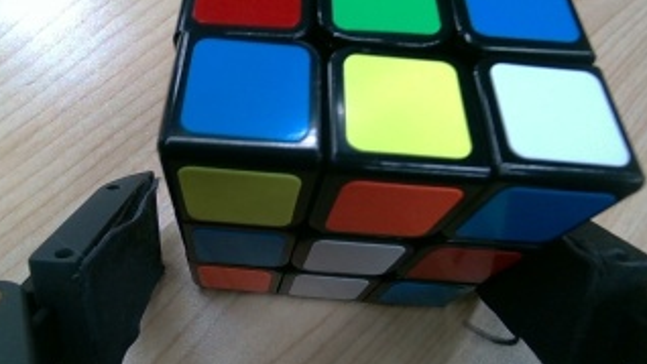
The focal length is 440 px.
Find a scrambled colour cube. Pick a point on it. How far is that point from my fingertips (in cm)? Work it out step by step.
Where the fingertips would meet: pixel (307, 203), depth ≈ 11.2 cm
Scrambled colour cube: pixel (387, 125), depth ≈ 5.1 cm
Forward = object depth - fingertip depth = 5.1 - 11.2 = -6.1 cm
Right of the fingertips ≈ 0.4 cm
Down from the fingertips ≈ -1.0 cm
Straight-line distance = √(forward² + right² + down²) = √((-6.1)² + 0.4² + (-1.0)²) = 6.2 cm
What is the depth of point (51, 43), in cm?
13.5
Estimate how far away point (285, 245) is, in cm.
6.7
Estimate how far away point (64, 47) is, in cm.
13.5
